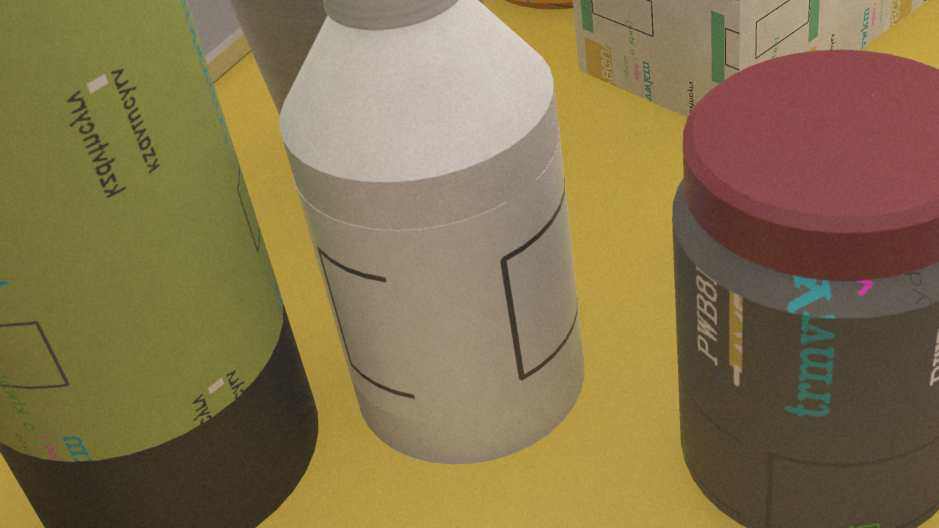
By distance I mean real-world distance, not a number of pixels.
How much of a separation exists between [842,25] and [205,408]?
25.2cm

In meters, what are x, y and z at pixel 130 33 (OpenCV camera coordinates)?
(-0.062, -0.042, 0.223)

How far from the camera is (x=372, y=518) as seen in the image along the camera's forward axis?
29.7 centimetres

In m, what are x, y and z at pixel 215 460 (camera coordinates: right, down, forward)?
(-0.058, 0.045, 0.281)

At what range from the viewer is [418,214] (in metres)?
0.254

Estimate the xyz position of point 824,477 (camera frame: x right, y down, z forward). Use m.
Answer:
(0.073, 0.044, 0.250)

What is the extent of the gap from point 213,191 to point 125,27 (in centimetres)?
4.4

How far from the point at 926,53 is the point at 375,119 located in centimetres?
24.4

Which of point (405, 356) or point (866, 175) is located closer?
point (866, 175)

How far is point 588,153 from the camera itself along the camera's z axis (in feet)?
1.305

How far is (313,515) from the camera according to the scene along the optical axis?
300mm

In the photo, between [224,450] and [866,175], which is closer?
[866,175]

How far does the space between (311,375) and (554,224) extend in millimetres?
95

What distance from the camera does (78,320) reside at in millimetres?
243

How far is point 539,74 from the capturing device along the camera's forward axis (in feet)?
0.869

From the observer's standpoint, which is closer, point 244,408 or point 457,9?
point 457,9

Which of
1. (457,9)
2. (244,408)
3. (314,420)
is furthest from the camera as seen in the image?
(314,420)

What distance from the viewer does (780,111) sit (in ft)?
0.781

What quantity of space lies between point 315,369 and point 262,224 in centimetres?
7.2

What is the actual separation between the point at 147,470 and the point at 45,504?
3.3cm

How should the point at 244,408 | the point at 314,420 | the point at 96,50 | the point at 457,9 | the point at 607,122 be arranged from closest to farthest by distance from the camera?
1. the point at 96,50
2. the point at 457,9
3. the point at 244,408
4. the point at 314,420
5. the point at 607,122

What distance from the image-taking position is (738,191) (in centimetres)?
22.1

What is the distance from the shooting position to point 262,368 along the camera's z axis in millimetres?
284
